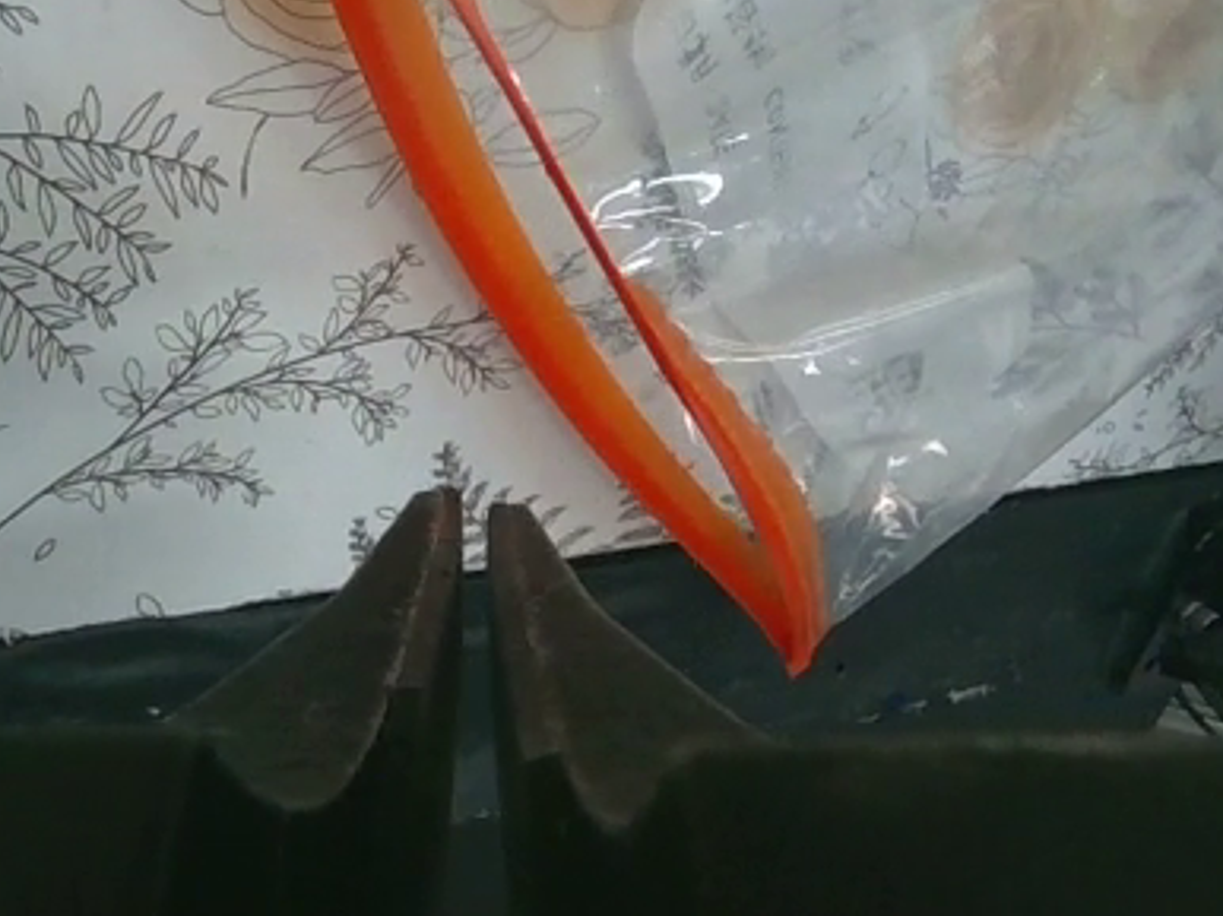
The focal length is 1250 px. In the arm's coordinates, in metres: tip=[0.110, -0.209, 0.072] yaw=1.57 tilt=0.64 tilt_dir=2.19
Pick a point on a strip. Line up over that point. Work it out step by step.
Strip: at (445, 150)
Where the gripper would land: (287, 339)
Offset right in the image ≈ 0.023 m
Offset up in the image ≈ 0.028 m
Image right, in the arm's axes = (cos(yaw), sin(yaw)) = (cos(1.57), sin(1.57)) = (0.001, 1.000)
Image up, in the arm's axes = (-sin(yaw), cos(yaw)) = (-1.000, 0.001)
Move = offset right · image right + offset up · image up = 0.023 · (0.001, 1.000) + 0.028 · (-1.000, 0.001) = (-0.028, 0.023) m
New position = tip + move = (0.110, -0.209) + (-0.028, 0.023) = (0.082, -0.186) m
Distance to move = √((-0.028)² + 0.023²) = 0.036 m
Lined up before the move (within 0.02 m)? 0.036 ≥ 0.02, so no
